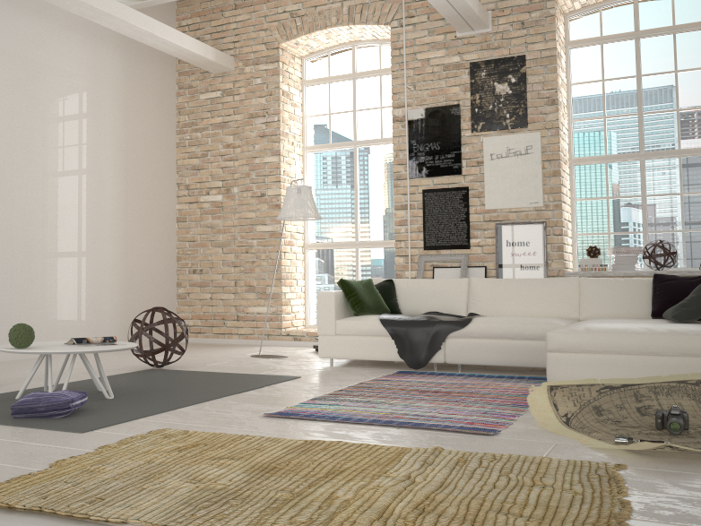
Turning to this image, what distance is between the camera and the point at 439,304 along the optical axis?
25.0ft

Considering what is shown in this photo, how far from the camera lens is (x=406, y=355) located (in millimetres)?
6930

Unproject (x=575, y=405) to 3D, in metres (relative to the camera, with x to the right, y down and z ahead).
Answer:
(1.15, 0.74, 4.41)

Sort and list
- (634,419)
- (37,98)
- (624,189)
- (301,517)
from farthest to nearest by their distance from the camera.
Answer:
1. (624,189)
2. (37,98)
3. (634,419)
4. (301,517)

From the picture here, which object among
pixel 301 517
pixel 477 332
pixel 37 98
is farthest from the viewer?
pixel 37 98

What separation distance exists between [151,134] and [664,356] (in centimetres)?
674

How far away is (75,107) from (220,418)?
5413 millimetres

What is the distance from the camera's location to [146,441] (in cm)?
367

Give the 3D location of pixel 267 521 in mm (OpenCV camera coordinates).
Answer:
(-256, 792, 2467)

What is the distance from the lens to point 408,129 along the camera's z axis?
918 centimetres

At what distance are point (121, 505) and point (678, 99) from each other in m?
7.93

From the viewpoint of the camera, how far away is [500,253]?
8.80 m

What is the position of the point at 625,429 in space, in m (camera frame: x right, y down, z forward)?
(1.33, 0.82, 4.22)

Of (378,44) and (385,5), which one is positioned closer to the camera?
(385,5)

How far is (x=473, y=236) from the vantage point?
8.92 meters

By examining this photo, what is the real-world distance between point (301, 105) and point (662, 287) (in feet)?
17.1

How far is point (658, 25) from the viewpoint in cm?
894

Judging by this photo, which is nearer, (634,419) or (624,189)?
(634,419)

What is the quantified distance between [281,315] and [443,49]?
363 centimetres

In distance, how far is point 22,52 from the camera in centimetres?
779

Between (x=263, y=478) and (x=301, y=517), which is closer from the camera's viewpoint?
(x=301, y=517)

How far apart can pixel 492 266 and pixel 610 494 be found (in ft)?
19.6

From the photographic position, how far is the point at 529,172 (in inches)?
342
